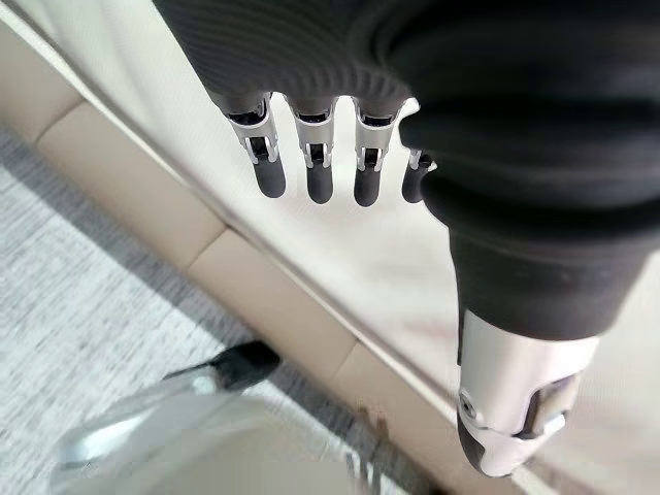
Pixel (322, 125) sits 13.9cm from the camera.
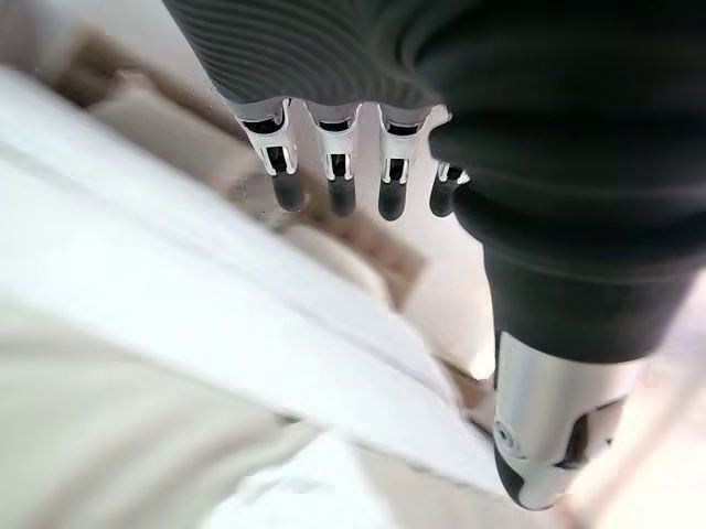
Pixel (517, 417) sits 7.9cm from the camera.
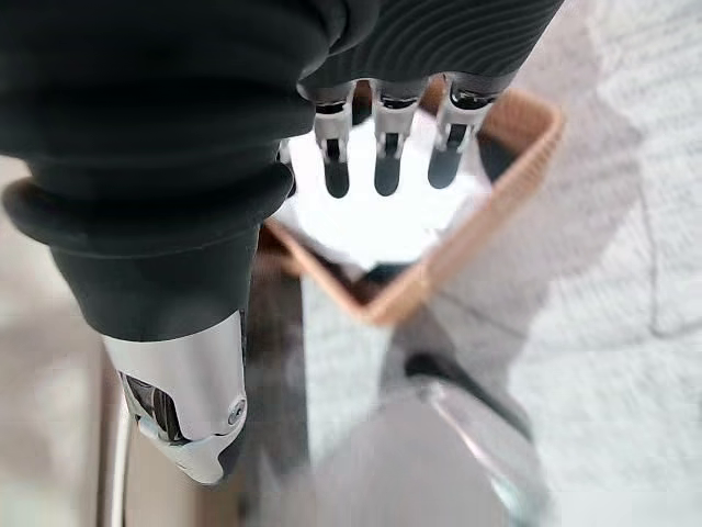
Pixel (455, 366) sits 53.0cm from the camera.
